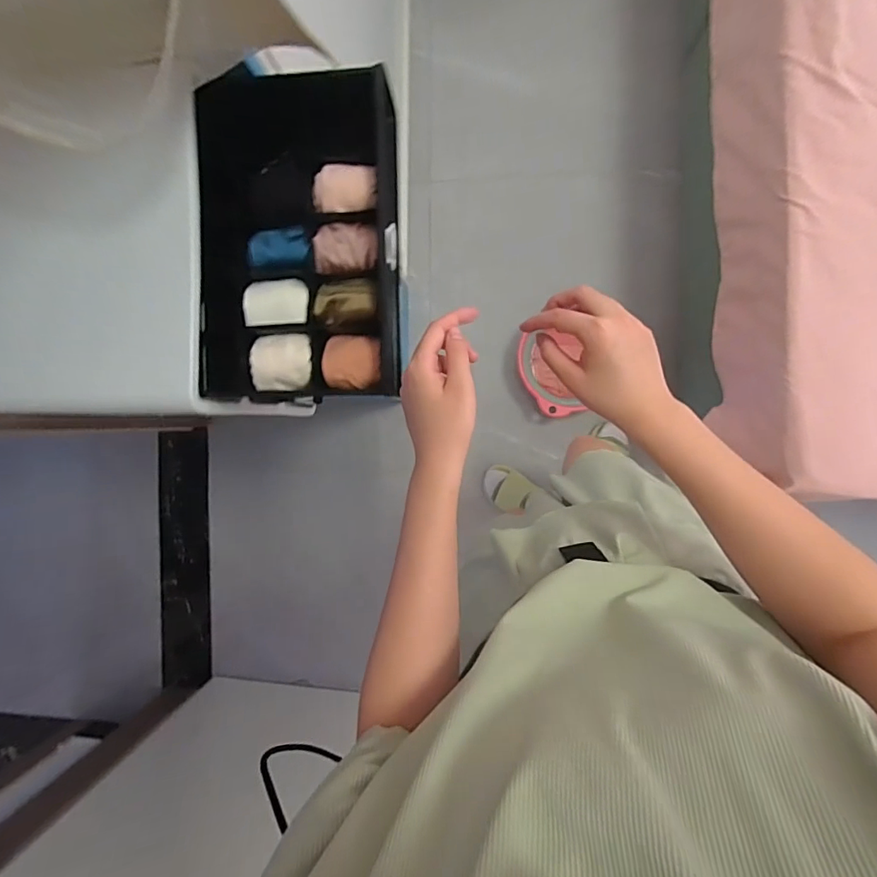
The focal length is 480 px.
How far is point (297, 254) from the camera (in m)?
0.46
